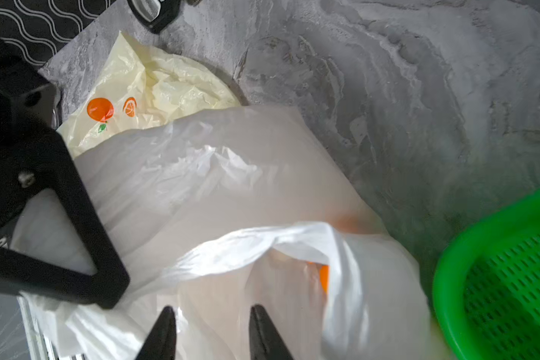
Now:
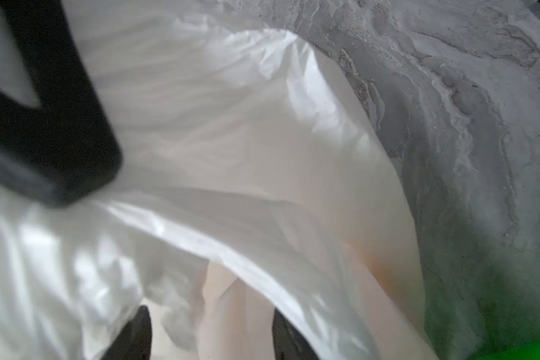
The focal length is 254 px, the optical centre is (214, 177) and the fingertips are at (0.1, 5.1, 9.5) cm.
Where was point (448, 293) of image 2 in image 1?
[419, 214]
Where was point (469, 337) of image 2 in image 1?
[441, 246]
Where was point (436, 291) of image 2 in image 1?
[409, 214]
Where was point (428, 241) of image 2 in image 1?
[397, 178]
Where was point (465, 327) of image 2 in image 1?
[438, 239]
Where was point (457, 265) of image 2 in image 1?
[423, 191]
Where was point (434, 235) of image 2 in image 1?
[401, 171]
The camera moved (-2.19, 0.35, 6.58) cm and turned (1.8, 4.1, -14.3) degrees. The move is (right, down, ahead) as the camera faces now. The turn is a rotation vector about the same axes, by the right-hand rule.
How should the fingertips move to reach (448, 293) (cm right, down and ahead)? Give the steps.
In image 1: (419, 214)
Lens distortion: small
Corrected for the turn = (419, 214) rotated by (-1.8, -4.1, 14.3) degrees = (377, 265)
Disparity in x = 377 − 448 = -71 px
Pixels from centre = 377 − 214 = 163 px
Depth = (focal length × move right − pixels from centre × move ahead) ÷ disparity = (254 × (-2.19) − 163 × 6.58) ÷ (-71) = (-556.26 − 1072.54) ÷ (-71) = -1628.8 ÷ (-71) = 22.9 cm
Right of the camera ≈ 21.2 cm
Down from the camera ≈ 9.8 cm
From the fingertips = (right, down, depth) − fingertips = (21.2, 9.8, 22.9) − (0.1, 5.1, 9.5) = (21.1, 4.7, 13.4) cm
Is that point where the fingertips would close? no
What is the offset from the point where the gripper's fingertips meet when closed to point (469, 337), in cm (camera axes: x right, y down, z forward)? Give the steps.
In image 1: (441, 246)
Lens distortion: small
Corrected for the turn = (441, 246) rotated by (-1.8, -4.1, 14.3) degrees = (389, 300)
Disparity in x = 389 − 469 = -80 px
Pixels from centre = 389 − 214 = 175 px
Depth = (focal length × move right − pixels from centre × move ahead) ÷ disparity = (254 × (-2.19) − 175 × 6.58) ÷ (-80) = (-556.26 − 1151.5) ÷ (-80) = -1707.76 ÷ (-80) = 21.3 cm
Right of the camera ≈ 21.5 cm
Down from the camera ≈ 12.4 cm
From the fingertips = (right, down, depth) − fingertips = (21.5, 12.4, 21.3) − (0.1, 5.1, 9.5) = (21.4, 7.3, 11.8) cm
Is that point where the fingertips would close? no
